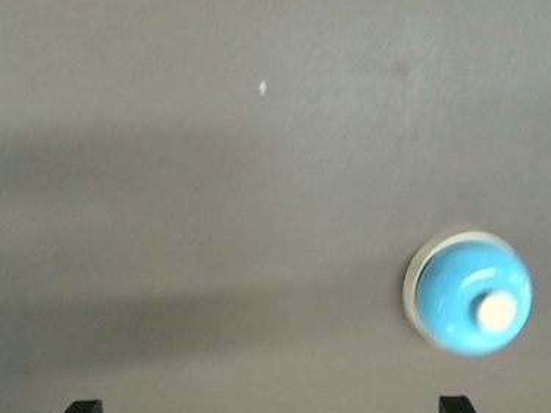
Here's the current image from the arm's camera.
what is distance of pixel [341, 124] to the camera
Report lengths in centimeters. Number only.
28.7
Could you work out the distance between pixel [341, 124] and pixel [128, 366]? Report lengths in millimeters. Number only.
165
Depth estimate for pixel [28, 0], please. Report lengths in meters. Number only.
0.266
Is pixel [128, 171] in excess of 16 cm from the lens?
Yes.
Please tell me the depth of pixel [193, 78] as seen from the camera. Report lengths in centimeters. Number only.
27.8
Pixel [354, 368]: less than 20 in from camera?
Yes.
